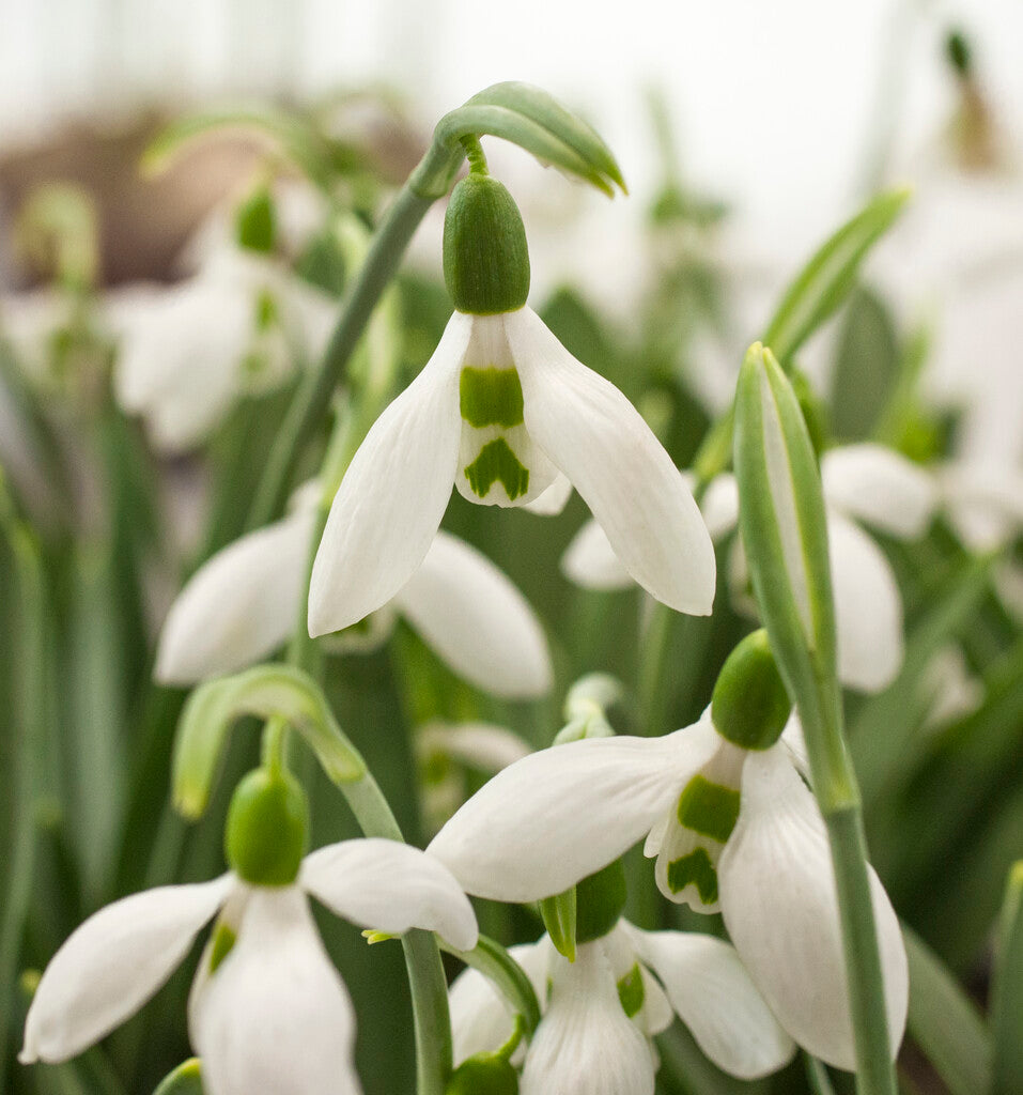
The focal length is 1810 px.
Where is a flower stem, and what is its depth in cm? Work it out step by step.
Pixel: (352, 326)
Edge pixels: (249, 527), (444, 145)
Size in pixels = sqrt((444 - 249)^2 + (527 - 145)^2) = 429 px
Physical size ≈ 3.6 cm
Depth = focal length * physical size / size in pixels = 1810 * 3.6 / 429 = 15.2 cm
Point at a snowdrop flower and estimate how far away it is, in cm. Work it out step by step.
Pixel: (695, 842)
Edge pixels: (517, 764), (904, 954)
Size in pixels = sqrt((904 - 517)^2 + (954 - 764)^2) = 431 px
Physical size ≈ 3.0 cm
Depth = focal length * physical size / size in pixels = 1810 * 3.0 / 431 = 12.6 cm
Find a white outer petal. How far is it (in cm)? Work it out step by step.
Pixel: (799, 912)
Edge pixels: (746, 761), (851, 1067)
Size in pixels = sqrt((851 - 746)^2 + (1067 - 761)^2) = 324 px
Physical size ≈ 2.2 cm
Depth = focal length * physical size / size in pixels = 1810 * 2.2 / 324 = 12.3 cm
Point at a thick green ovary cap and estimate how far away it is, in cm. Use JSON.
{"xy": [484, 248], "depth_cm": 12.4}
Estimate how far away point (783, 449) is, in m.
0.122
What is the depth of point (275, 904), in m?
0.120
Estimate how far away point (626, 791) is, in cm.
12.7
